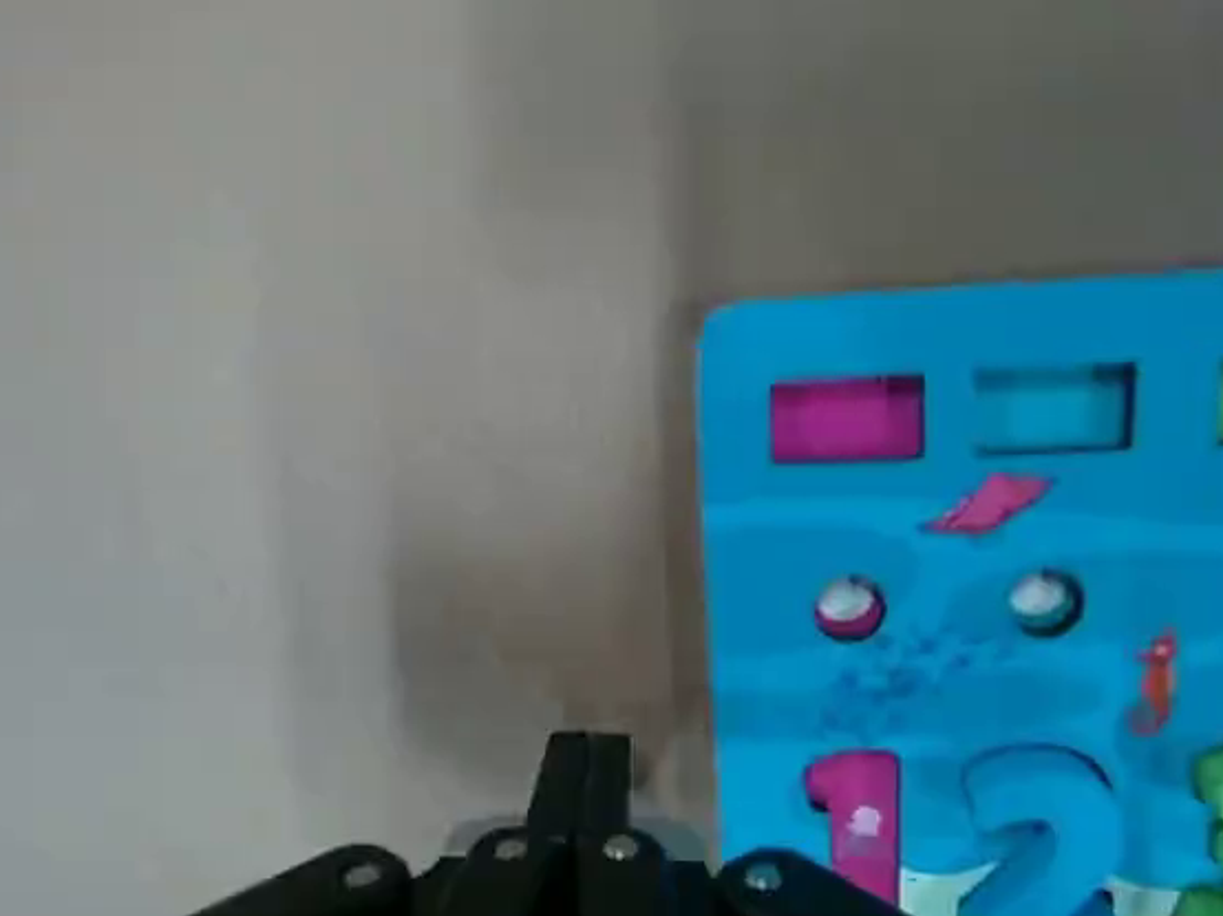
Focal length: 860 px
If a curtain were drawn across the photo starting from the left edge, would the pink block at pixel (826,418) be hidden before the centre is?
No
Which direction of camera yaw, left or right, would take the pink block at pixel (826,418) farther from the middle of the image?
Left
